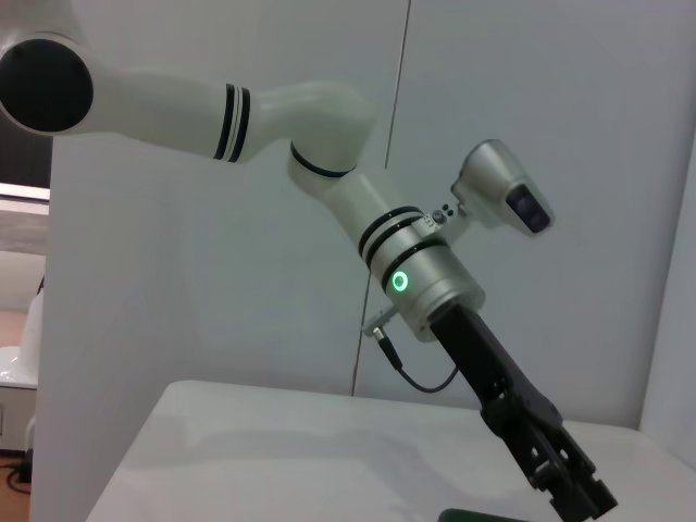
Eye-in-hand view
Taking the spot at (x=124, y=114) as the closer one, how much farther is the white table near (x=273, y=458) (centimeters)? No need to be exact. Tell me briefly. 17 centimetres behind.
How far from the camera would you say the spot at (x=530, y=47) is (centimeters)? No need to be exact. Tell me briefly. 77 centimetres or so.
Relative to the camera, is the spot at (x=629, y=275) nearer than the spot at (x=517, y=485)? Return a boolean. False
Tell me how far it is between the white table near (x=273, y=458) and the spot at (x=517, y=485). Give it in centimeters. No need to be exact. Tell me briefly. About 24 centimetres apart.
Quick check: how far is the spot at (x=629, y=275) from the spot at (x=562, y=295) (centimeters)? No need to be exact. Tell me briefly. Just about 9 centimetres.
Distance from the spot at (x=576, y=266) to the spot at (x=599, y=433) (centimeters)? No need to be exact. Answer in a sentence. That's roughly 21 centimetres.
